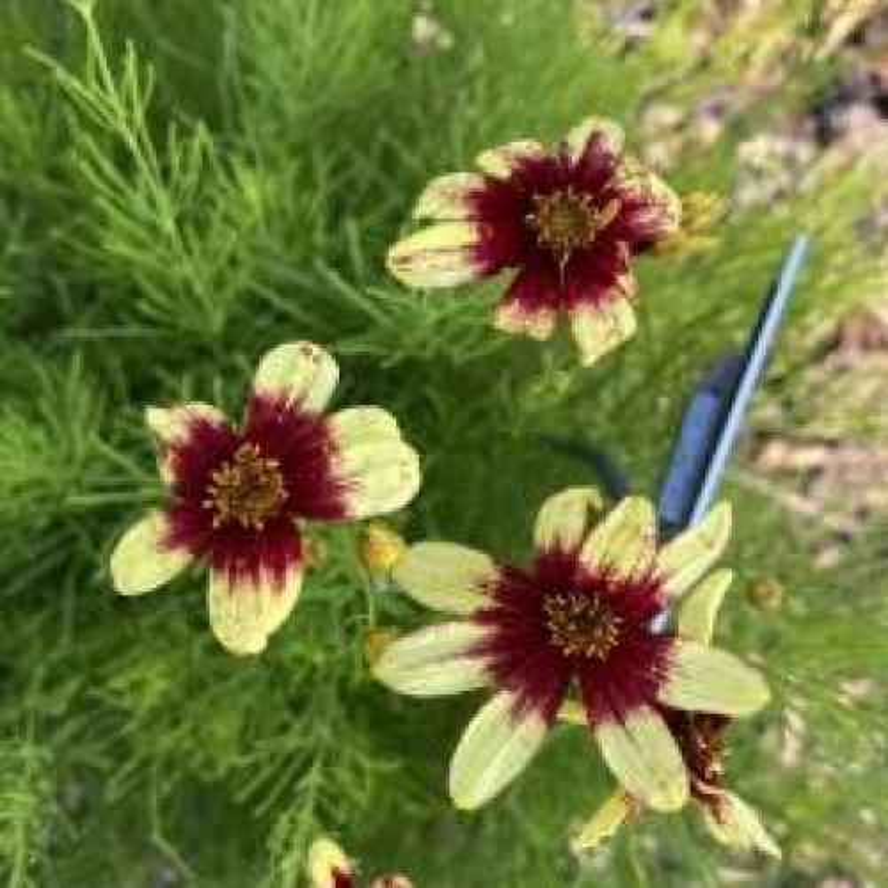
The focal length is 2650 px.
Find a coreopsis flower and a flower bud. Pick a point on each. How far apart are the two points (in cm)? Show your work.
Coreopsis flower: pixel (569, 645), depth ≈ 33.1 cm
Flower bud: pixel (380, 547), depth ≈ 32.6 cm
Gap in the image plane ≈ 2.7 cm
Depth gap = 33.1 − 32.6 = 0.5 cm
Straight-line distance = √(gap in the image plane² + depth gap²) = √(2.7² + 0.5²) = 2.7 cm
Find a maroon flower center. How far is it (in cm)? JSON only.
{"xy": [569, 221], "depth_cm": 33.9}
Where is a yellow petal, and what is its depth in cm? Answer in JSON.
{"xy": [494, 752], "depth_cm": 31.9}
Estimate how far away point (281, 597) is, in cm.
31.8
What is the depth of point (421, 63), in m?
0.449
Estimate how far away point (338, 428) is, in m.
0.328
